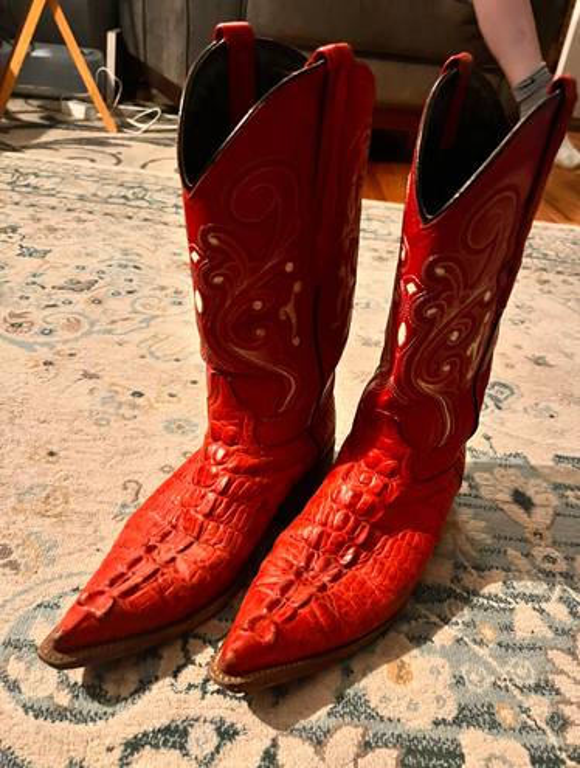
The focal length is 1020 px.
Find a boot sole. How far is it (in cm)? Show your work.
Pixel: (202, 613)
Endpoints: (50, 666), (332, 461)
Size in the image = sqrt((332 - 50)**2 + (666 - 461)**2) = 349 px
Physical size ~ 24.1 cm
Depth = focal length * physical size / size in the image = 1020 * 24.1 / 349 = 70.4 cm
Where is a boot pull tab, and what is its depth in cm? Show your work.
Pixel: (239, 65)
Endpoints: (236, 22), (236, 124)
Size in the image = 124 - 22 = 102 px
Physical size ~ 7.2 cm
Depth = focal length * physical size / size in the image = 1020 * 7.2 / 102 = 72.0 cm
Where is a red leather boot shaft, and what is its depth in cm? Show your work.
Pixel: (283, 244)
Endpoints: (258, 439), (320, 51)
Size in the image = sqrt((320 - 258)**2 + (439 - 51)**2) = 393 px
Physical size ~ 28.0 cm
Depth = focal length * physical size / size in the image = 1020 * 28.0 / 393 = 72.7 cm
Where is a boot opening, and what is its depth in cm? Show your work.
Pixel: (216, 100)
Endpoints: (179, 163), (273, 41)
Size in the image = sqrt((273 - 179)**2 + (163 - 41)**2) = 154 px
Physical size ~ 10.9 cm
Depth = focal length * physical size / size in the image = 1020 * 10.9 / 154 = 72.2 cm
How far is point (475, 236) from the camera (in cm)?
68.6
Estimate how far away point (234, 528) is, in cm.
76.5
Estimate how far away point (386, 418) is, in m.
0.778
